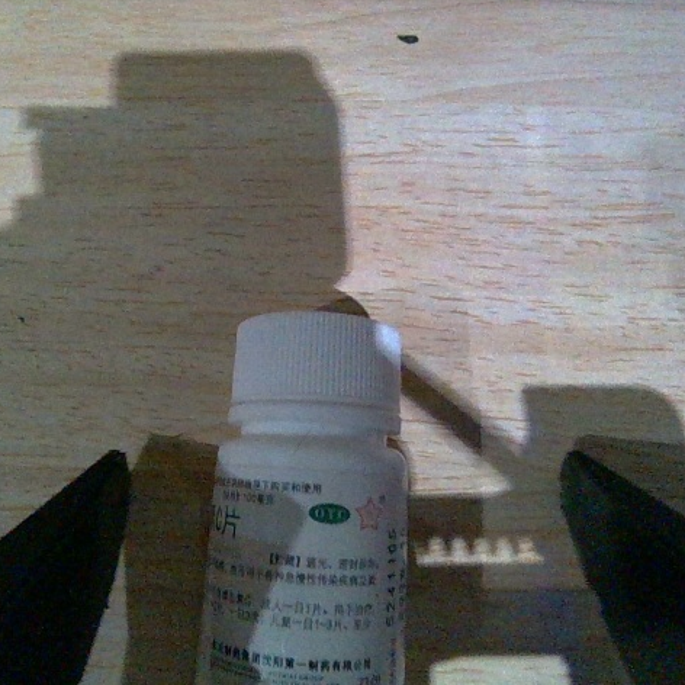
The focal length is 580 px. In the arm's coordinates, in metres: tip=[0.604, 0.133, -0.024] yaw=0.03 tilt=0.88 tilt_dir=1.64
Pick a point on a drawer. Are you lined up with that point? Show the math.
Drawer: pixel (526, 206)
Where the gripper would land if lowered vertically: (340, 473)
Error right in the picture ≈ 0.037 m
Error up in the picture ≈ 0.050 m
Picture right, in the arm's axes = (cos(yaw), sin(yaw)) = (cos(0.03), sin(0.03)) = (1.000, 0.030)
Picture up, in the arm's axes = (-sin(yaw), cos(yaw)) = (-0.030, 1.000)
Move = error right × picture right + error up × picture up = 0.037 × (1.000, 0.030) + 0.050 × (-0.030, 1.000) = (0.035, 0.051) m
Target = tip + move = (0.604, 0.133) + (0.035, 0.051) = (0.639, 0.184) m
Distance to move = √(0.035² + 0.051²) = 0.062 m
Lined up (within 0.02 m)? 0.062 ≥ 0.02, so no
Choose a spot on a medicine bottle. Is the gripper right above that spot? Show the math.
Medicine bottle: pixel (309, 497)
Where the gripper would land if lowered vertically: (340, 473)
Error right in the picture ≈ -0.004 m
Error up in the picture ≈ -0.006 m
Picture right, in the arm's axes = (cos(yaw), sin(yaw)) = (cos(0.03), sin(0.03)) = (1.000, 0.030)
Picture up, in the arm's axes = (-sin(yaw), cos(yaw)) = (-0.030, 1.000)
Move = error right × picture right + error up × picture up = -0.004 × (1.000, 0.030) + (-0.006) × (-0.030, 1.000) = (-0.004, -0.006) m
Target = tip + move = (0.604, 0.133) + (-0.004, -0.006) = (0.600, 0.127) m
Distance to move = √((-0.004)² + (-0.006)²) = 0.007 m
Lined up (within 0.02 m)? 0.007 < 0.02, so yes
